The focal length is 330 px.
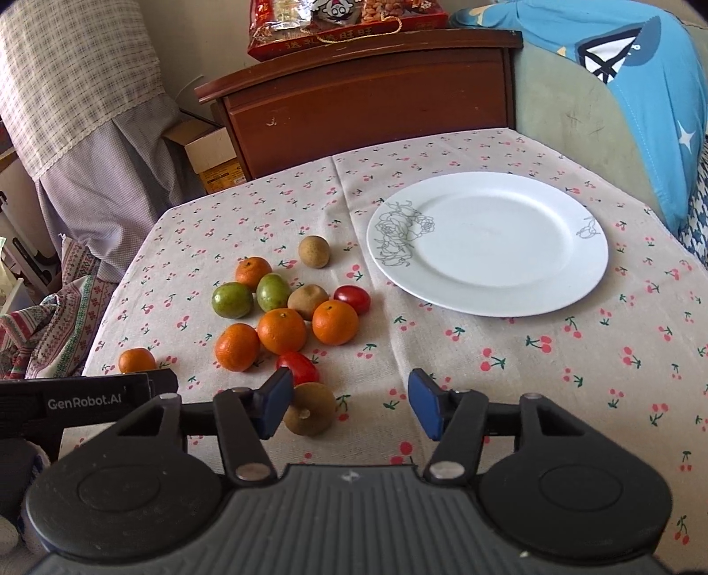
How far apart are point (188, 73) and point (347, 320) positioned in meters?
0.891

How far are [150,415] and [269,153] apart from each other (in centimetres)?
47.7

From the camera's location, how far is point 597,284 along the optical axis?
0.585ft

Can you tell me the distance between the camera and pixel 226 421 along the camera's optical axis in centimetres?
7.5

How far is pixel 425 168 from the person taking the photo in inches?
14.64

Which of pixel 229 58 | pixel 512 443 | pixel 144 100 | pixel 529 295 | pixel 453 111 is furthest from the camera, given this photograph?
pixel 229 58

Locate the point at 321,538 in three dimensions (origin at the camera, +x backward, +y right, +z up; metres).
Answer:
(-0.041, -0.004, -0.037)

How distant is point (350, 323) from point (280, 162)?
375mm

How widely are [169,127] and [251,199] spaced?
0.399 metres

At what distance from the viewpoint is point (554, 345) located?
0.172 m

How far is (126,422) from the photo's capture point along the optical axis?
0.066 meters

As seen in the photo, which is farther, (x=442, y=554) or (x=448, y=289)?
(x=448, y=289)

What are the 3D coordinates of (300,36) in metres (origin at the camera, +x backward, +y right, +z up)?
(-0.491, -0.096, 0.513)

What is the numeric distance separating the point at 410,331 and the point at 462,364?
40 millimetres

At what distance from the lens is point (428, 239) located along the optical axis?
26.7cm

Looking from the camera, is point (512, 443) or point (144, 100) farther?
point (144, 100)

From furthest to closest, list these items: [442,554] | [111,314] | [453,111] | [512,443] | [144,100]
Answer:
[144,100]
[453,111]
[111,314]
[512,443]
[442,554]

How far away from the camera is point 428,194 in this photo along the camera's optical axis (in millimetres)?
309

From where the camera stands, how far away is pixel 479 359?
7.12 inches

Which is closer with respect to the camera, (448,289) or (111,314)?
(448,289)

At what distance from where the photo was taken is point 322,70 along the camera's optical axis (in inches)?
15.12

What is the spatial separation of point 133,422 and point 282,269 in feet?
0.751

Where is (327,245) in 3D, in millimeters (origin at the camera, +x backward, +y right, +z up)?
(-272, -18, 43)
